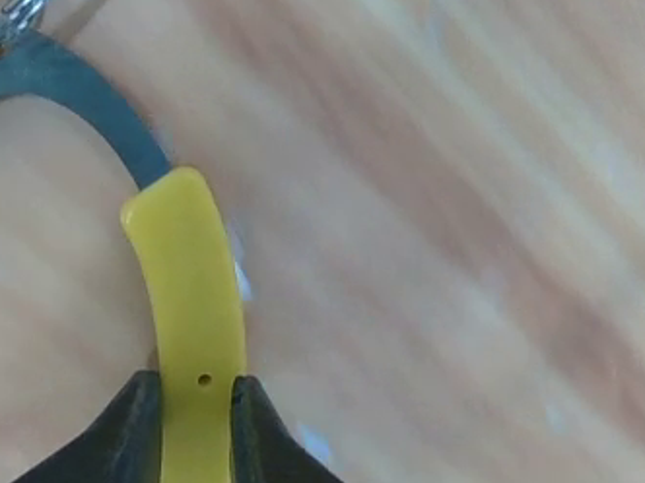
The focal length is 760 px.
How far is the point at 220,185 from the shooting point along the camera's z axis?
0.142 meters

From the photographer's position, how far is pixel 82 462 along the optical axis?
0.093 metres

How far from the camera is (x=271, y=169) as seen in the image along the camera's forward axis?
14.4cm

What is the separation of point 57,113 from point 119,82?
0.012 m

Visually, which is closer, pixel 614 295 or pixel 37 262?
pixel 37 262

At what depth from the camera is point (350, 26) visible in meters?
0.142

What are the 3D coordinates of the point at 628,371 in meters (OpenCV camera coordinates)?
(0.067, 0.029, 0.174)

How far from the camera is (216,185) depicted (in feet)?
0.465

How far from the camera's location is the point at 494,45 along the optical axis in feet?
0.492

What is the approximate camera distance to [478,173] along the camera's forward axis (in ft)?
0.507

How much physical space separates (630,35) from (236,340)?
96mm

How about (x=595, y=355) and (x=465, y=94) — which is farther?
(x=595, y=355)

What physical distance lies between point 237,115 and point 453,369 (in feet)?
0.230

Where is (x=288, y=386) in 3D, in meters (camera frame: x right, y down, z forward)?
(-0.007, 0.030, 0.154)

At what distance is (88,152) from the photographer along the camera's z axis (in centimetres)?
13.4

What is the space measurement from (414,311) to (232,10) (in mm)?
69

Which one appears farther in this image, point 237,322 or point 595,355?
point 595,355

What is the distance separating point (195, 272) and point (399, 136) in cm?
4.7

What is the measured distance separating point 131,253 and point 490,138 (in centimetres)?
7.3

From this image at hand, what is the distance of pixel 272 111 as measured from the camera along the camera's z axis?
0.465ft

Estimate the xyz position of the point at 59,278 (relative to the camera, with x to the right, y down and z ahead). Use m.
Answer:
(-0.050, 0.007, 0.138)
